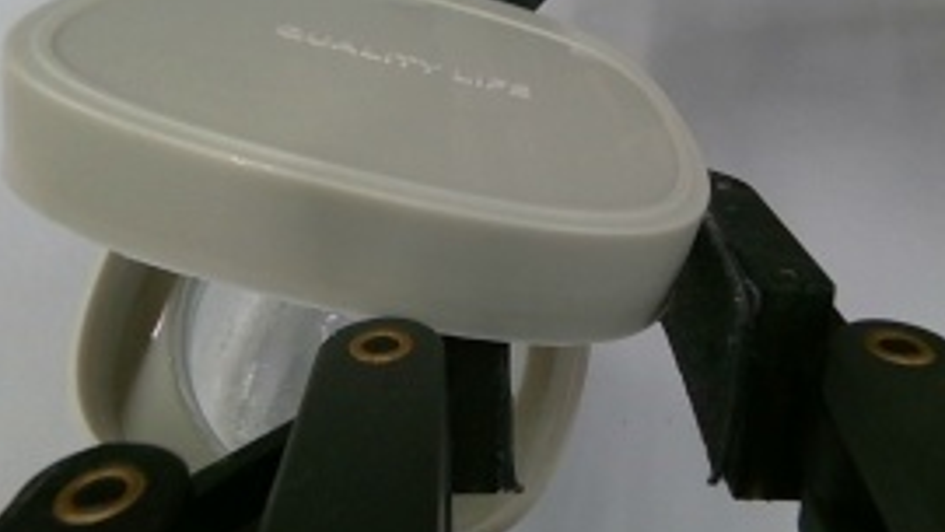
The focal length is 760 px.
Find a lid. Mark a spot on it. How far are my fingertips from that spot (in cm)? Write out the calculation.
Where the fingertips would meet: at (581, 230), depth ≈ 11.2 cm
Lid: at (428, 197), depth ≈ 7.8 cm
Ahead = object depth - fingertip depth = 7.8 - 11.2 = -3.4 cm
Right of the fingertips ≈ -1.9 cm
Down from the fingertips ≈ -0.4 cm
Distance = √(ahead² + right² + down²) = √((-3.4)² + (-1.9)² + (-0.4)²) = 3.9 cm
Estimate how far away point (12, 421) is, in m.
0.190
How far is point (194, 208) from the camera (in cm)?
7.8
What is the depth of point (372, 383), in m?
0.070
